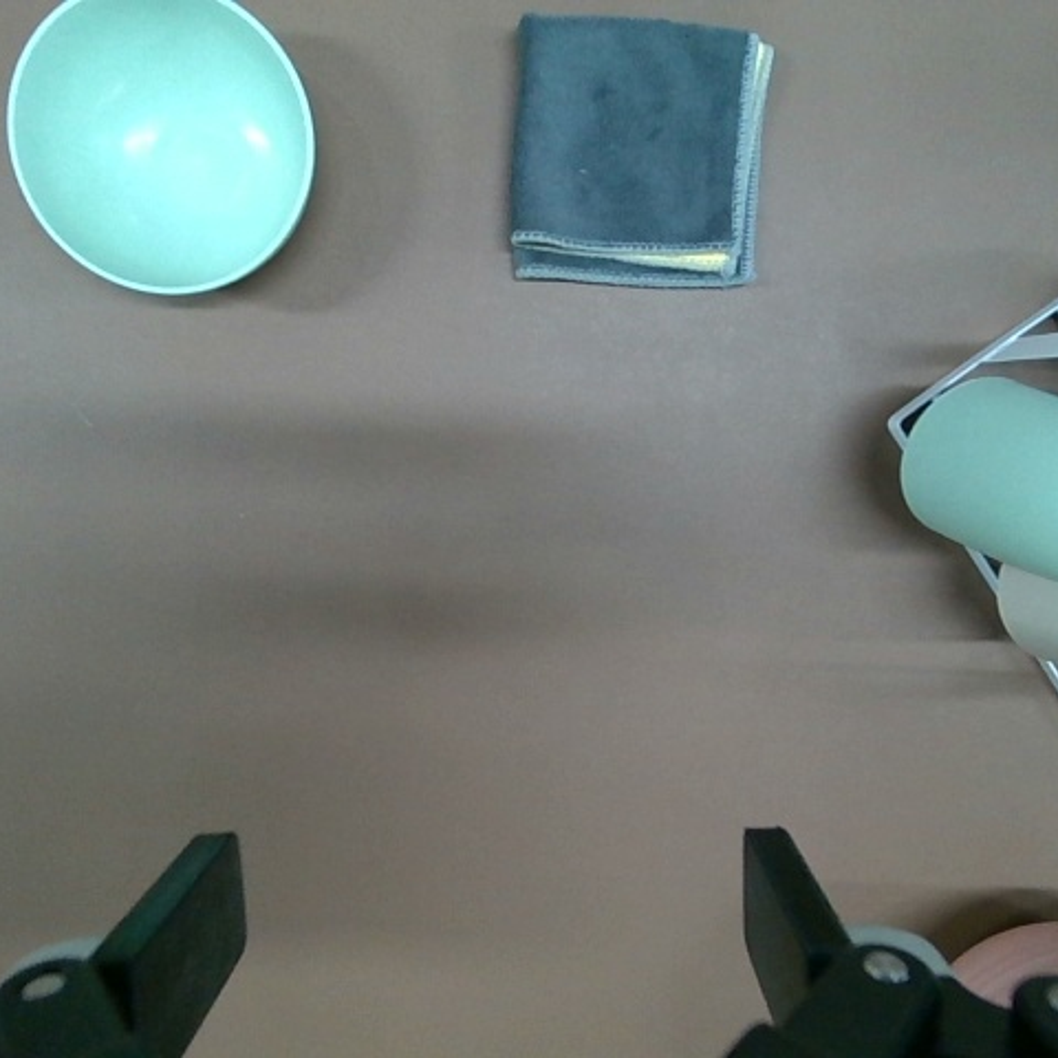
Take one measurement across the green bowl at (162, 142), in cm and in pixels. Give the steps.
True span ≈ 13.1 cm
Edges: (9, 147), (314, 147)
Apparent span = 314 − 9 = 305 px
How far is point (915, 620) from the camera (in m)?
0.477
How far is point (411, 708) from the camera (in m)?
0.485
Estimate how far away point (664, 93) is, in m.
0.416
